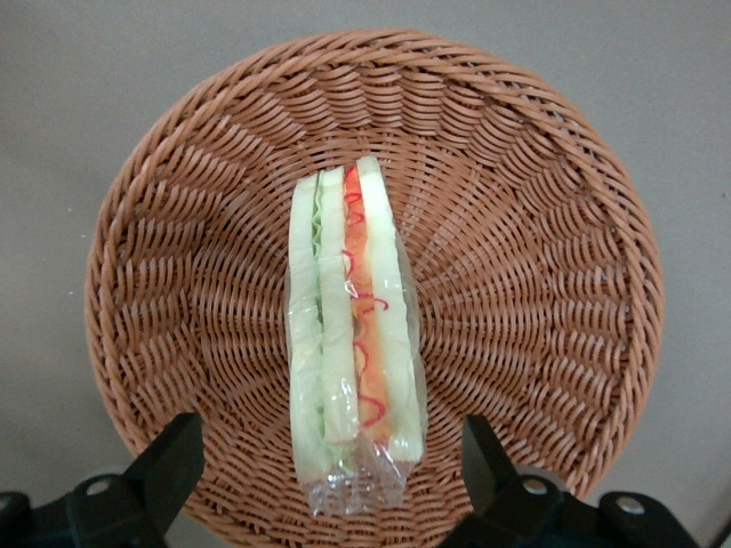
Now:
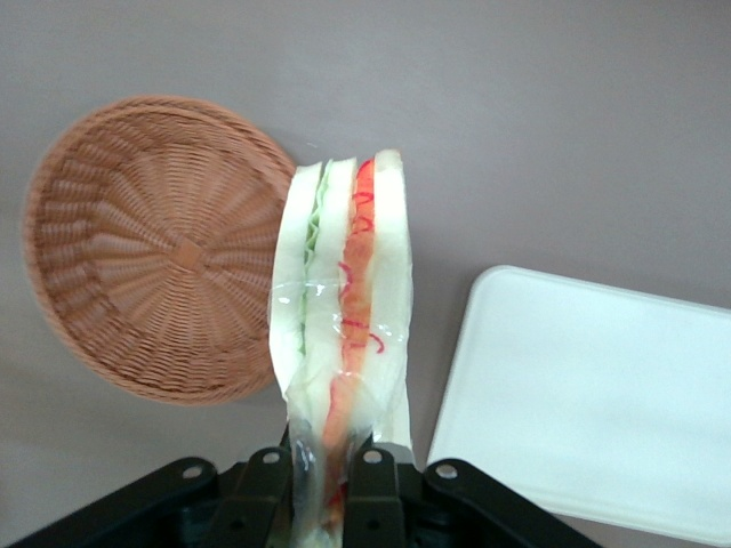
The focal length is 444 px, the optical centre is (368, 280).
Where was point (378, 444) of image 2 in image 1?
on the gripper
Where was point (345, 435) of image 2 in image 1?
moved
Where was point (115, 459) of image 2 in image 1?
out of view
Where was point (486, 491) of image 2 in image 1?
on the gripper
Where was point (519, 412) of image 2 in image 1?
out of view
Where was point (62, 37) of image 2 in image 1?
out of view
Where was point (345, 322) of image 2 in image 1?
moved
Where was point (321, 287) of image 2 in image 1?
moved
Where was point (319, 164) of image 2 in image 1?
moved
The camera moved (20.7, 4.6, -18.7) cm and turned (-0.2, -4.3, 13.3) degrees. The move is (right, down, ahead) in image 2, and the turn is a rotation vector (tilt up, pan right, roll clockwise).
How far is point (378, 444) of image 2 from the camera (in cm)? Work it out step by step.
In image 1: it moves with the camera, so can't triangulate
Depth by eye ≈ 12.6 cm
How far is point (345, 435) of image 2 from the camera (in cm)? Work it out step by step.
In image 1: it moved, so can't triangulate
Depth by eye ≈ 12.3 cm
